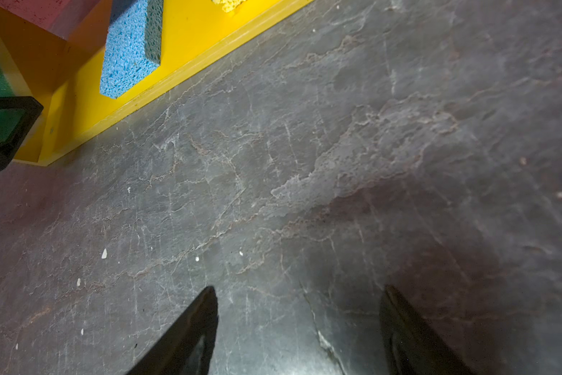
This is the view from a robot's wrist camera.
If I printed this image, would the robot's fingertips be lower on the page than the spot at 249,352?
No.

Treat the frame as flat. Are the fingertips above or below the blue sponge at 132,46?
The fingertips appear below the blue sponge at 132,46 in the frame.

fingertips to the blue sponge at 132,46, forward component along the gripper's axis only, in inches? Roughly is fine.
7 inches along the approach axis.

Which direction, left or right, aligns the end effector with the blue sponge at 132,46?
My answer: left.

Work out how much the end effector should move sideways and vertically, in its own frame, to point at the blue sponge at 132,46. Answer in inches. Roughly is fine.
It's 6 inches left and 3 inches up in the gripper's frame.

